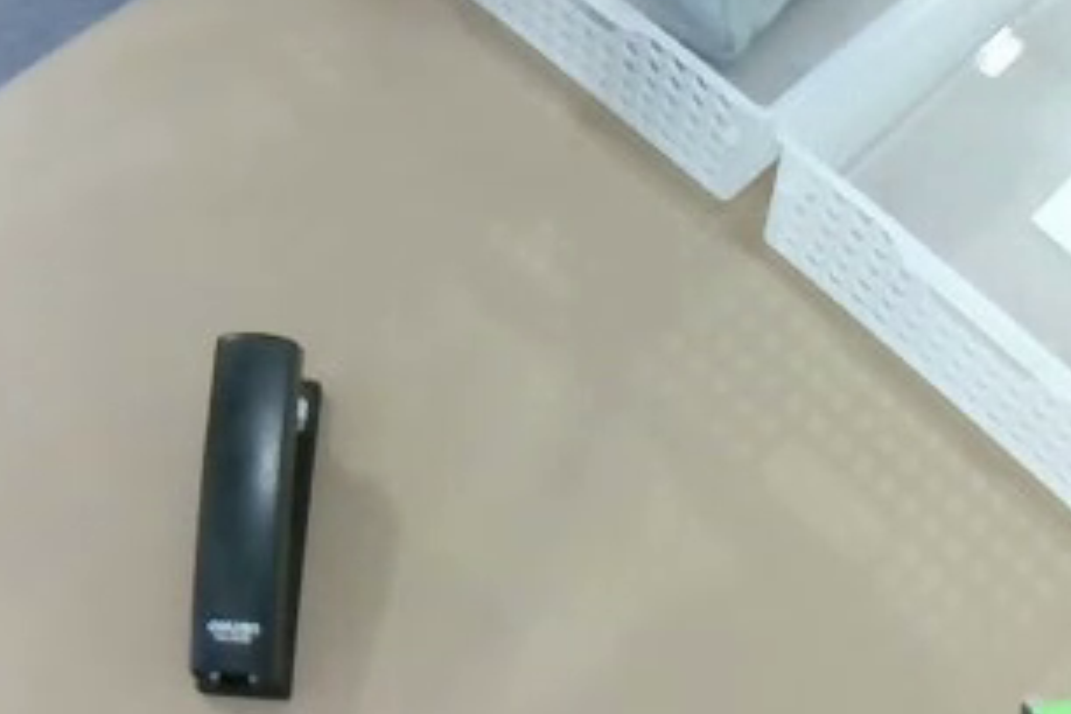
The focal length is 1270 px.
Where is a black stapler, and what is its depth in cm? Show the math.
Location: (260, 453)
Opposite edges: (235, 696), (272, 337)
Size in pixels = √((272 − 235)² + (696 − 337)²) = 361 px
Physical size ≈ 11.8 cm
Depth = focal length × physical size ÷ size in pixels = 1270 × 11.8 ÷ 361 = 41.5 cm
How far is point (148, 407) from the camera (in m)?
0.46
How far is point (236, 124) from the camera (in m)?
0.52
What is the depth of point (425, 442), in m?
0.47
